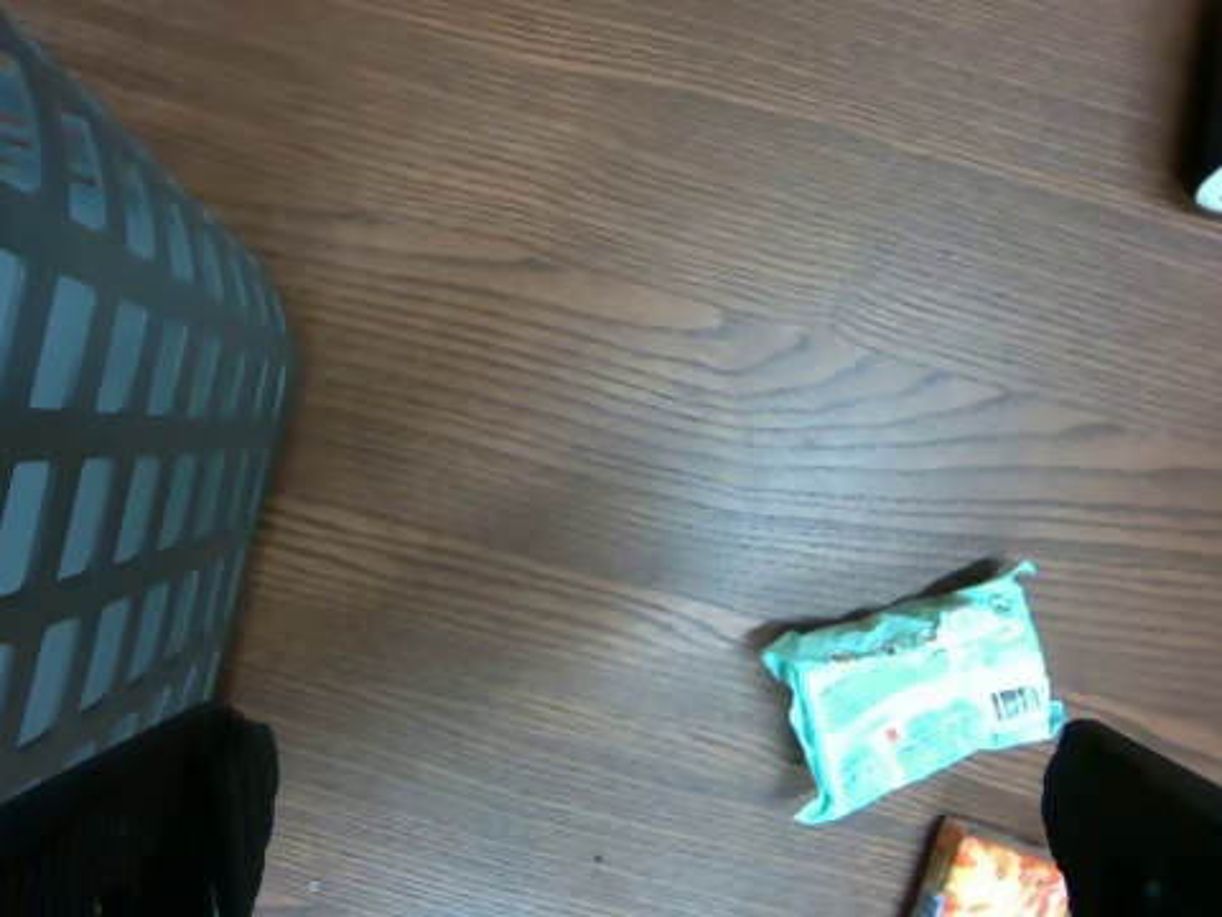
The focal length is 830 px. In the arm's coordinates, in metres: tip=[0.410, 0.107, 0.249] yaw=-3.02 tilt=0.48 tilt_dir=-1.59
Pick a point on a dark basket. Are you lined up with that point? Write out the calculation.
Dark basket: pixel (14, 436)
Where the gripper would land: (606, 553)
Error right in the picture ≈ -0.111 m
Error up in the picture ≈ 0.038 m
Picture right, in the arm's axes = (cos(yaw), sin(yaw)) = (cos(-3.02), sin(-3.02)) = (-0.993, -0.121)
Picture up, in the arm's axes = (-sin(yaw), cos(yaw)) = (0.121, -0.993)
Move = error right × picture right + error up × picture up = -0.111 × (-0.993, -0.121) + 0.038 × (0.121, -0.993) = (0.115, -0.024) m
Target = tip + move = (0.410, 0.107) + (0.115, -0.024) = (0.525, 0.083) m
Length of the move = √(0.115² + (-0.024)²) = 0.117 m
Lined up (within 0.02 m)? 0.117 ≥ 0.02, so no
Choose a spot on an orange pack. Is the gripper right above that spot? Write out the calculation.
Orange pack: pixel (996, 874)
Where the gripper would land: (606, 553)
Error right in the picture ≈ 0.161 m
Error up in the picture ≈ -0.127 m
Picture right, in the arm's axes = (cos(yaw), sin(yaw)) = (cos(-3.02), sin(-3.02)) = (-0.993, -0.121)
Picture up, in the arm's axes = (-sin(yaw), cos(yaw)) = (0.121, -0.993)
Move = error right × picture right + error up × picture up = 0.161 × (-0.993, -0.121) + (-0.127) × (0.121, -0.993) = (-0.175, 0.107) m
Target = tip + move = (0.410, 0.107) + (-0.175, 0.107) = (0.235, 0.214) m
Length of the move = √((-0.175)² + 0.107²) = 0.205 m
Lined up (within 0.02 m)? 0.205 ≥ 0.02, so no
